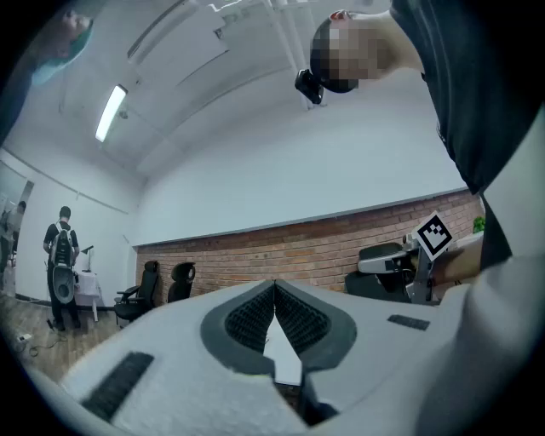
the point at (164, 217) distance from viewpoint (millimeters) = 1569
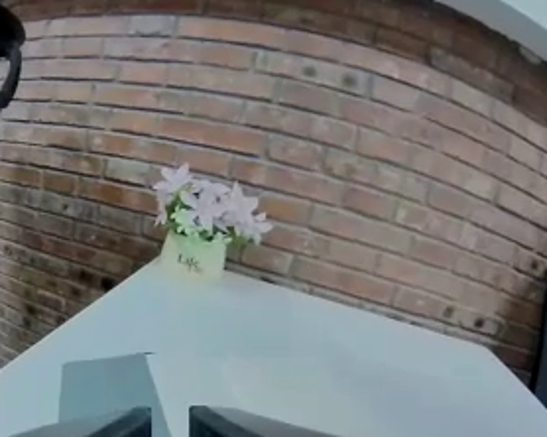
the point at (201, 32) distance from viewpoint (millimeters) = 621
